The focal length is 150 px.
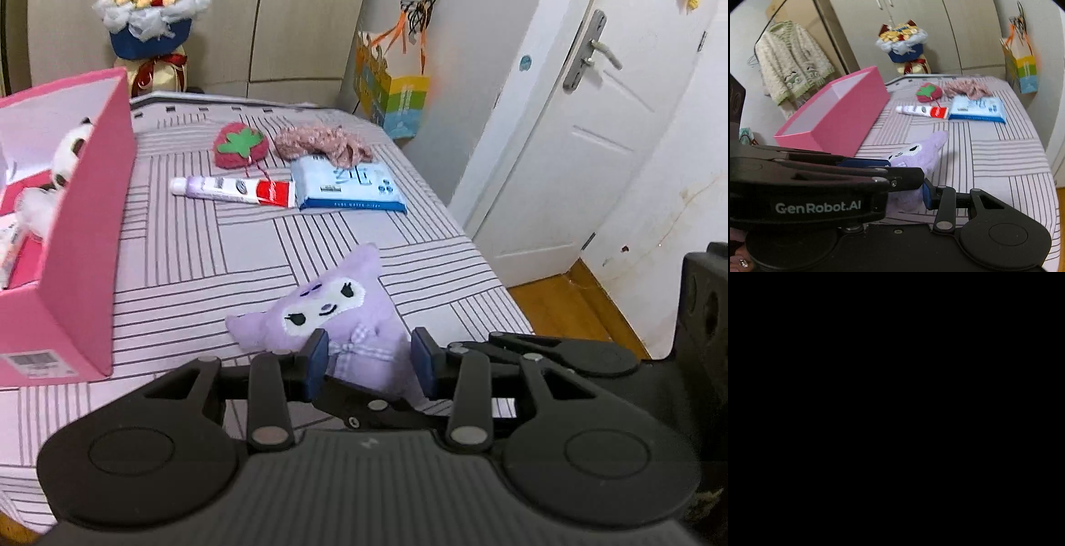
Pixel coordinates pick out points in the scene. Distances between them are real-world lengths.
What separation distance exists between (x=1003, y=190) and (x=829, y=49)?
4.756 feet

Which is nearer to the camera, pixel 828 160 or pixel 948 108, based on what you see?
pixel 828 160

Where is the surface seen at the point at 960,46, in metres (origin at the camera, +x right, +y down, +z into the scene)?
(0.410, -0.655, 0.824)

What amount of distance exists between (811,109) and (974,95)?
0.459 m

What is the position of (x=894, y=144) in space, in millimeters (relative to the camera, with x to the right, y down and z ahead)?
(-8, -2, 314)

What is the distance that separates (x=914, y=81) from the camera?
542 mm

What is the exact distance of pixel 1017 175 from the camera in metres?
0.175

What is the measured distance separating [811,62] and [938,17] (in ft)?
3.268

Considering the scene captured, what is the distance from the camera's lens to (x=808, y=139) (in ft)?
0.783

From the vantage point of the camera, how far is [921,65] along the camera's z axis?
791mm

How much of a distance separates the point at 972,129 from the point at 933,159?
16.4cm

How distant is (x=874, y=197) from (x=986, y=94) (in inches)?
13.13

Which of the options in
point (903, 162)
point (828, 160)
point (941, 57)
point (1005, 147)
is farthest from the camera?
point (941, 57)

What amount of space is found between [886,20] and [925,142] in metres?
1.026

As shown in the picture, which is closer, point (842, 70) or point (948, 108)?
point (948, 108)

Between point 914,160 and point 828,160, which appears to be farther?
point 914,160

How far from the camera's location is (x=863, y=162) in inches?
5.70

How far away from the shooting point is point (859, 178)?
0.214 ft

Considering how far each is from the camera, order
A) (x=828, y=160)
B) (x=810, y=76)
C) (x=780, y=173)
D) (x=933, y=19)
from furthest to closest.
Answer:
(x=810, y=76) > (x=933, y=19) > (x=828, y=160) > (x=780, y=173)

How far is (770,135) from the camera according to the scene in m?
1.219

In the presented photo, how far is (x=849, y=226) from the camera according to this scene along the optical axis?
0.059 meters

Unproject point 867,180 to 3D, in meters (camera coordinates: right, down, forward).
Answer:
(-0.013, 0.015, 0.066)

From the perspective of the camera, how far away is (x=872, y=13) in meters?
0.749
